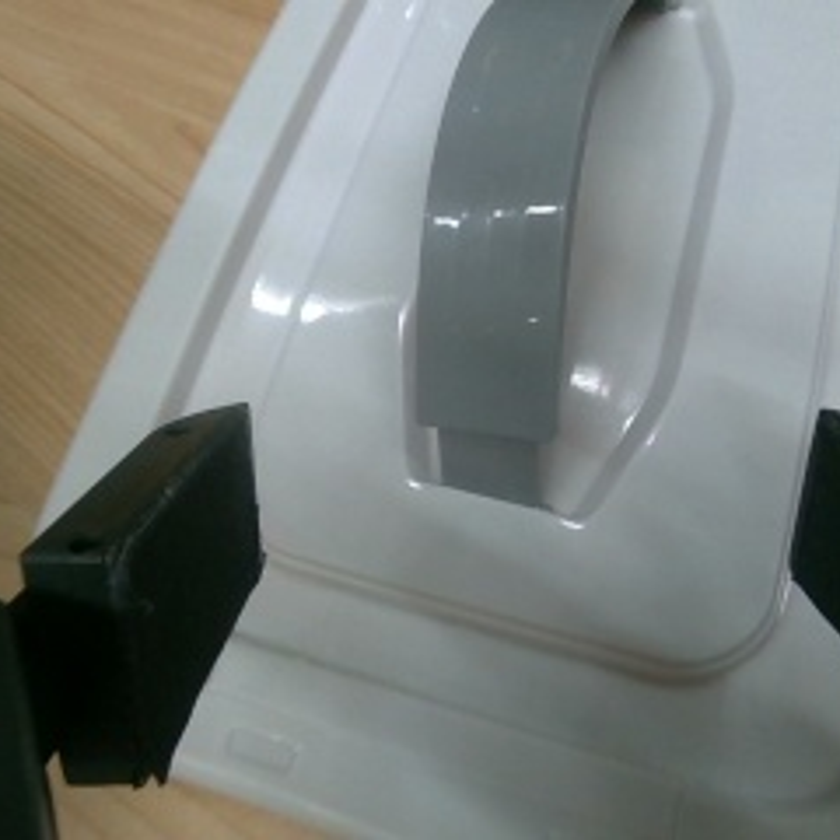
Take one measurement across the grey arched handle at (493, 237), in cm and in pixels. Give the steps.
Real size ~ 2.3 cm
Edges: (425, 225), (570, 251)
Size in the image = sqrt((570 - 425)**2 + (251 - 225)**2) = 147 px
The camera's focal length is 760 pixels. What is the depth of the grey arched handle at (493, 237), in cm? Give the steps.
Distance from the camera = focal length * real size / size in the image = 760 * 2.3 / 147 = 11.9 cm
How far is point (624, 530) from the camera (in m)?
0.131
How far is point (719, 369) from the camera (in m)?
0.139
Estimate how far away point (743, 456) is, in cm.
13.3
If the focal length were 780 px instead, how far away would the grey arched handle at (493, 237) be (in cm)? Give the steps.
Distance from the camera = focal length * real size / size in the image = 780 * 2.3 / 147 = 12.2 cm
